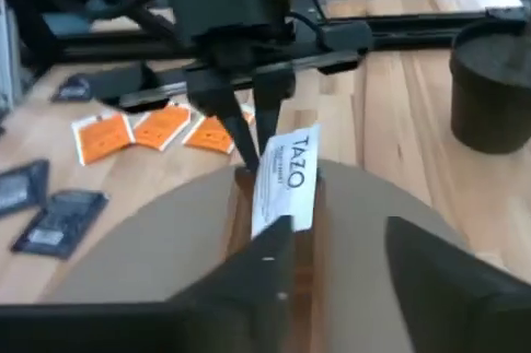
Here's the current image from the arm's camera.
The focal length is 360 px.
how much further does the gripper need to advance to be level with the orange tea packet seen at (163, 122)
A rough figure will do.
Answer:
0.34 m
In this wrist-cam shot, is the orange tea packet seen at (163, 122) on the left or the right side of the fingers?
Answer:
Left
